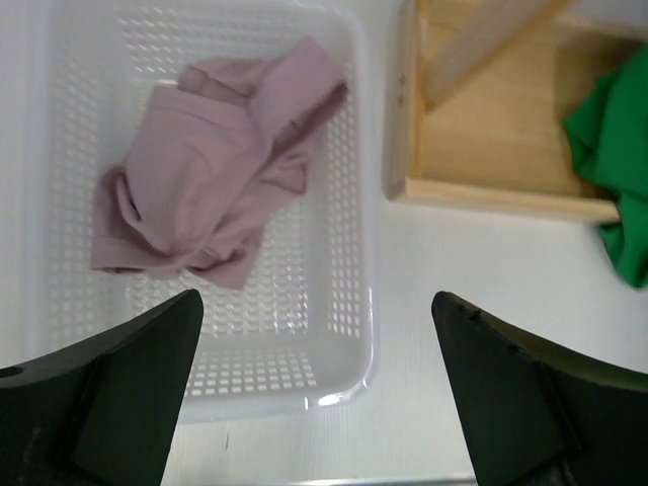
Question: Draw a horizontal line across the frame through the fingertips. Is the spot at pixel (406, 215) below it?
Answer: No.

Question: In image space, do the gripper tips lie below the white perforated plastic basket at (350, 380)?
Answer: No.

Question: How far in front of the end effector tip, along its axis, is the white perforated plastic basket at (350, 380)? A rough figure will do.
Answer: 4 centimeters or so.

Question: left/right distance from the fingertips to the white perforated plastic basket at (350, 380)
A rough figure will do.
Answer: Probably 2 centimeters right.

